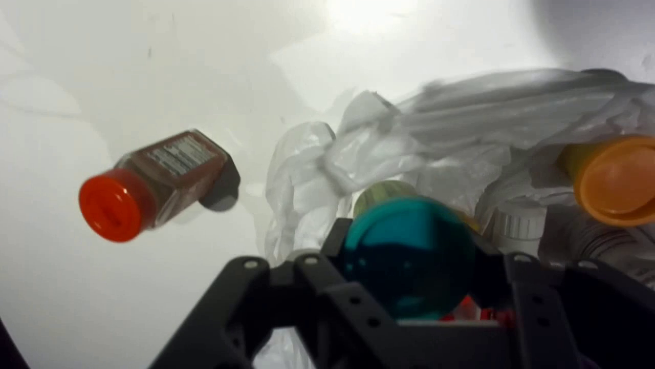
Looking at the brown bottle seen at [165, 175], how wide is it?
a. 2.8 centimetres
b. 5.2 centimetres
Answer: b
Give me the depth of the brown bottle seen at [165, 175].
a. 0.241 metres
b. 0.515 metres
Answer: a
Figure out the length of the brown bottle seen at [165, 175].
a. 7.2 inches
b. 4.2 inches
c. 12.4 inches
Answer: b
